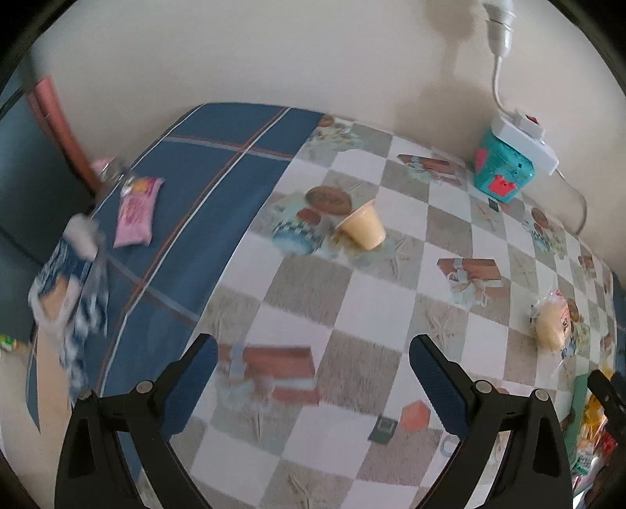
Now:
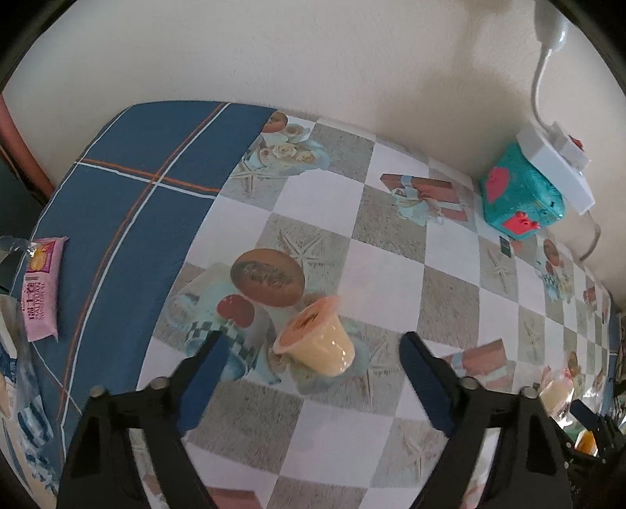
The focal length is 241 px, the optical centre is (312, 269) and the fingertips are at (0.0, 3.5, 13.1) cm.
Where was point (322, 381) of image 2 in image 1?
[365, 258]
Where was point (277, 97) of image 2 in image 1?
[323, 105]
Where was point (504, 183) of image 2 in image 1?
[484, 157]
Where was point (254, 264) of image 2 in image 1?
[320, 193]
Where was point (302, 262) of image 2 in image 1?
[350, 194]
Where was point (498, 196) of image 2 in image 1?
[481, 167]
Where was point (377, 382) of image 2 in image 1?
[402, 265]
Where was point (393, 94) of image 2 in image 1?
[403, 102]
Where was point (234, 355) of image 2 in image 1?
[306, 240]
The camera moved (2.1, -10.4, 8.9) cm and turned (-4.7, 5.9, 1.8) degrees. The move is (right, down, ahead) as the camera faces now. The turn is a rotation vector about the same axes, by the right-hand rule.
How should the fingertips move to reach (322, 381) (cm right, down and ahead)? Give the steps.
Match in image 1: (365, 258)
Lens distortion: small
With the camera's turn undone = (365, 258) rotated by (4.7, -5.9, -1.8) degrees = (339, 237)
Parallax in y = 237 − 381 = -144 px
Pixels from centre = 237 − 269 = -32 px
Depth = (focal length × move down − pixels from centre × move ahead) ÷ parallax = (241 × (-10.4) − (-32) × 8.9) ÷ (-144) = (-2506.4 − (-284.8)) ÷ (-144) = -2221.6 ÷ (-144) = 15.4 cm
Right of the camera ≈ 0.7 cm
Down from the camera ≈ 7.8 cm
Offset = (right, down, depth) − fingertips = (0.7, 7.8, 15.4) − (0.0, 3.5, 13.1) = (0.7, 4.3, 2.3) cm
Would closing now pinch that exact spot? no
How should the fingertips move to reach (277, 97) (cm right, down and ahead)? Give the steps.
Match in image 1: (323, 105)
Lens distortion: too large to triangulate
Depth by eye ≈ 22.6 cm
Right of the camera ≈ -4.0 cm
Down from the camera ≈ -20.0 cm
Offset = (right, down, depth) − fingertips = (-4.0, -20.0, 22.6) − (0.0, 3.5, 13.1) = (-4.0, -23.5, 9.5) cm
Would closing now pinch that exact spot? no
